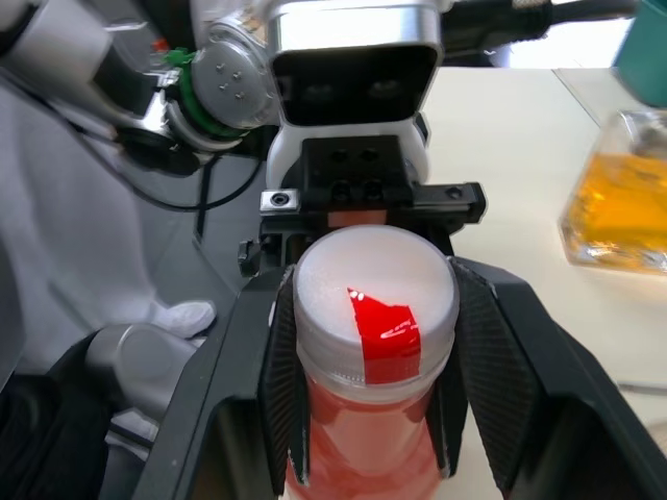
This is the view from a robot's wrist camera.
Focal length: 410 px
depth at the surface at [320, 228]: 5 inches.
the surface at [393, 201] range from camera: 5 inches.
the surface at [357, 413] camera depth: 4 inches.
real distance the surface at [169, 358] to the surface at [281, 241]: 15 inches.
